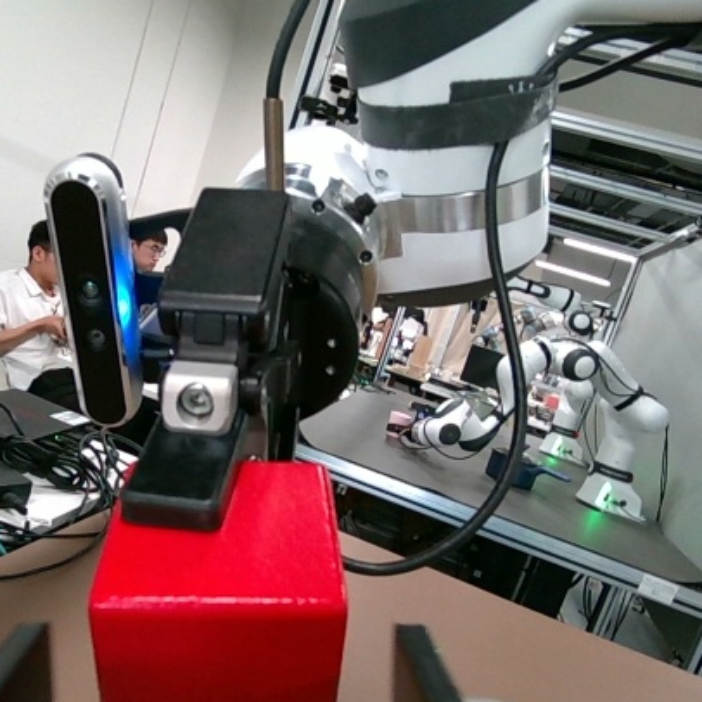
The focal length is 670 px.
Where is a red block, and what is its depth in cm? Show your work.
Pixel: (215, 625)
Edge pixels: (90, 612), (346, 612)
Size in pixels = 346 - 90 = 256 px
Actual size ≈ 5.9 cm
Distance = focal length × actual size / size in pixels = 670 × 5.9 / 256 = 15.4 cm
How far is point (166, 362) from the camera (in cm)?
20.3
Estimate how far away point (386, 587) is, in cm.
102.4
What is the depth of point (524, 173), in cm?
31.9
